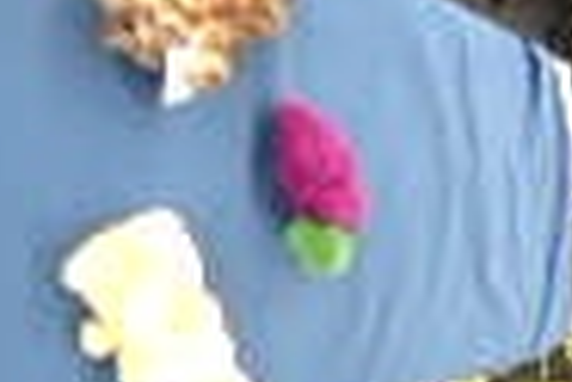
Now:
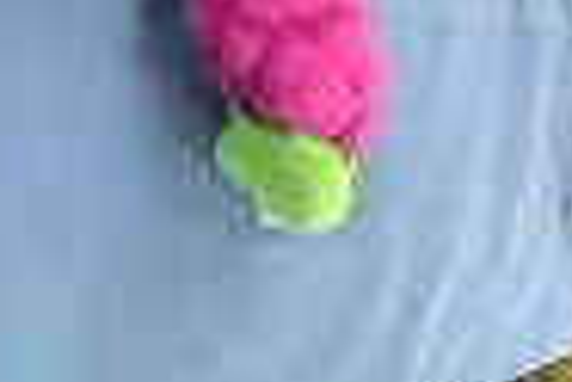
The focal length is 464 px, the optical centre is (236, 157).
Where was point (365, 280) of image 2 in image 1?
[355, 305]
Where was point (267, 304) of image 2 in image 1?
[307, 315]
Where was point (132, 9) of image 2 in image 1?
[248, 171]
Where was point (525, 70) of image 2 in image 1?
[445, 187]
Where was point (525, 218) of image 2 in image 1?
[449, 274]
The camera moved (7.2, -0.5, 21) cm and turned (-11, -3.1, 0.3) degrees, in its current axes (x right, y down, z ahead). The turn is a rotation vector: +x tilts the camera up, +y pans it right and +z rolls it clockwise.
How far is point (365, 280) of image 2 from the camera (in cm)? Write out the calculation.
In image 1: (355, 305)
Lens distortion: too large to triangulate
Depth: about 22.9 cm
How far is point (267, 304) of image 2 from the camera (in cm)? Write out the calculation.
In image 1: (307, 315)
Lens distortion: too large to triangulate
Depth: about 20.8 cm
